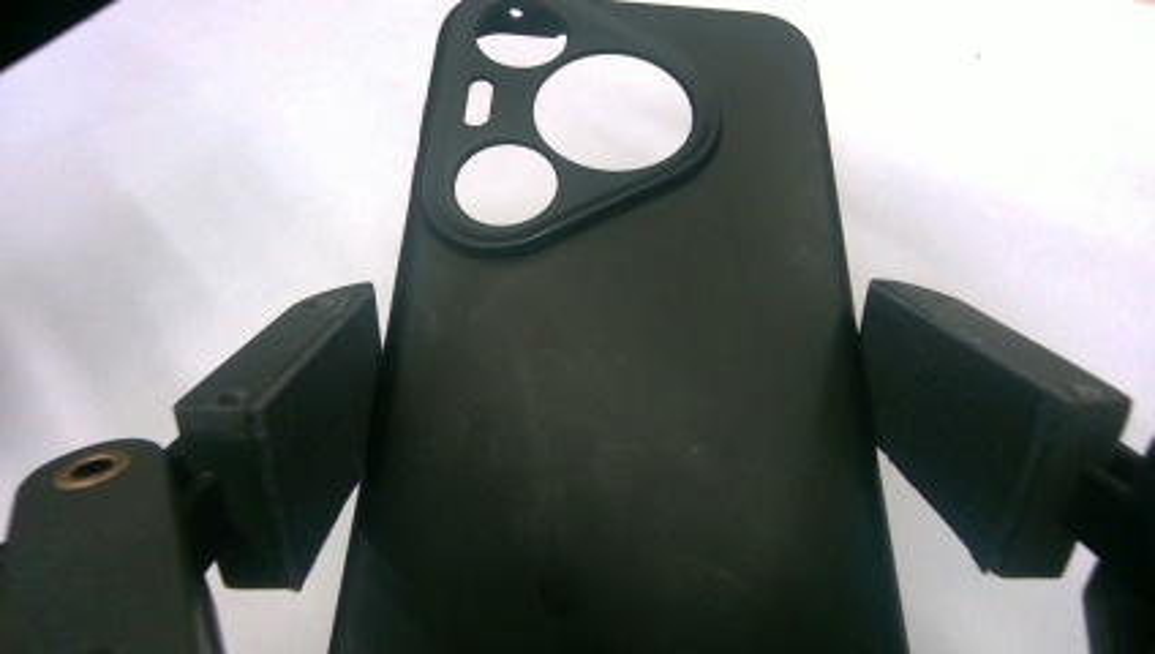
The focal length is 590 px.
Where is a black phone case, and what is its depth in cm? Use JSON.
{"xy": [622, 494], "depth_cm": 8.3}
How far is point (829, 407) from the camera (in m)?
0.088
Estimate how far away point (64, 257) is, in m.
0.256
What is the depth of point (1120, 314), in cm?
16.4
